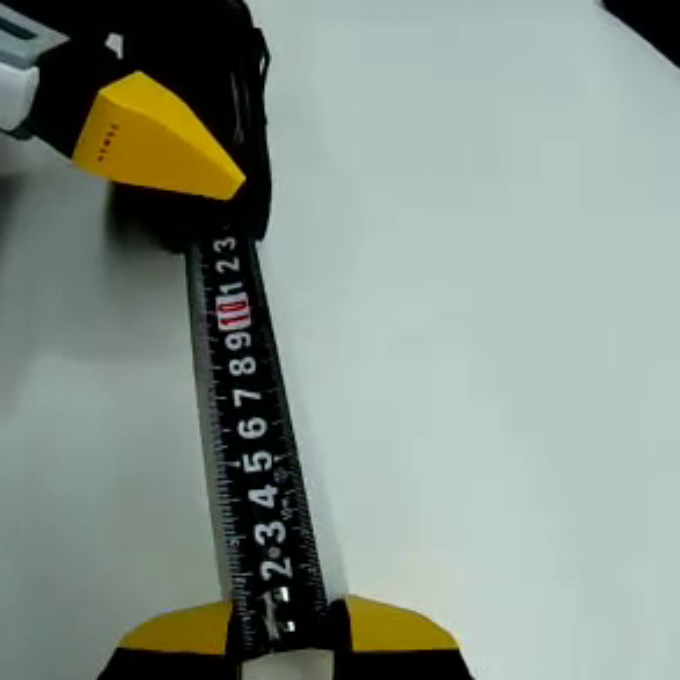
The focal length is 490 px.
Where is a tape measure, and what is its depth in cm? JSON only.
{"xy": [279, 604], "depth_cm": 10.6}
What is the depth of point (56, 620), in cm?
12.4
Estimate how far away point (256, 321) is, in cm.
14.5
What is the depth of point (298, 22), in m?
0.265
